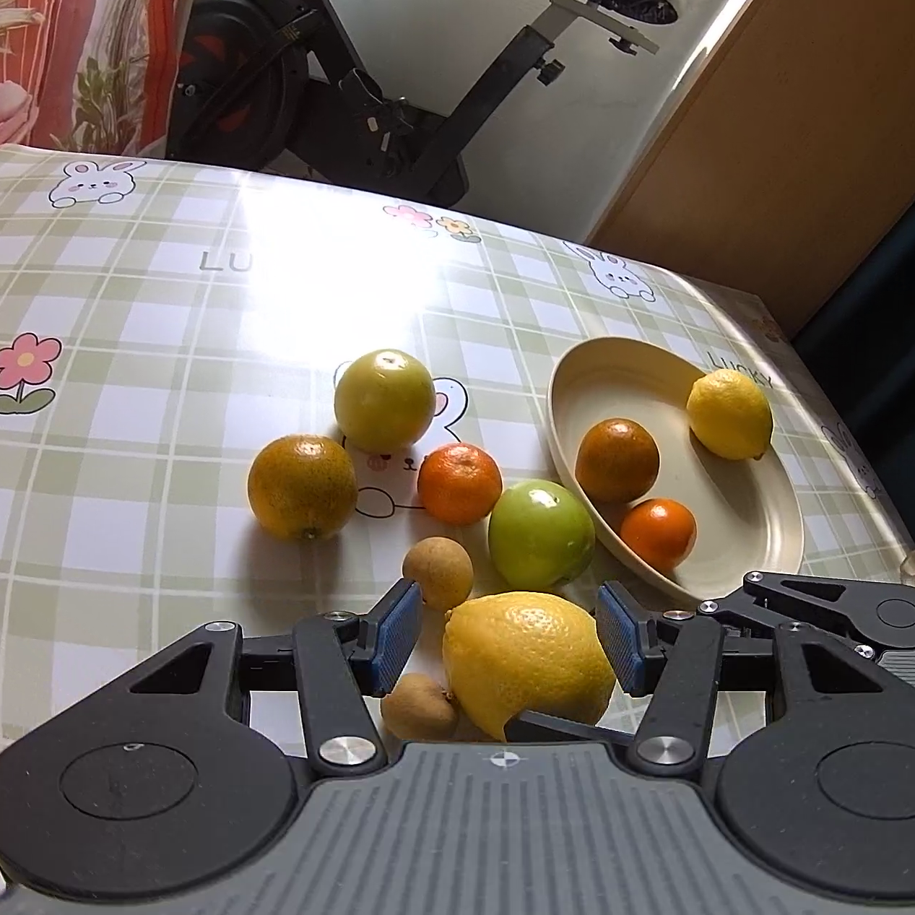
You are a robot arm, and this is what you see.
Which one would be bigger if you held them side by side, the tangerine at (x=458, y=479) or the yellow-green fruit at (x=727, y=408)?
the yellow-green fruit
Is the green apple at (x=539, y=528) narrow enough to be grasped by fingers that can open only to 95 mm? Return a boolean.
true
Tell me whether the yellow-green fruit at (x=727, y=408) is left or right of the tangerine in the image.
right
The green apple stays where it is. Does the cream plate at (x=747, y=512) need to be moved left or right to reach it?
left
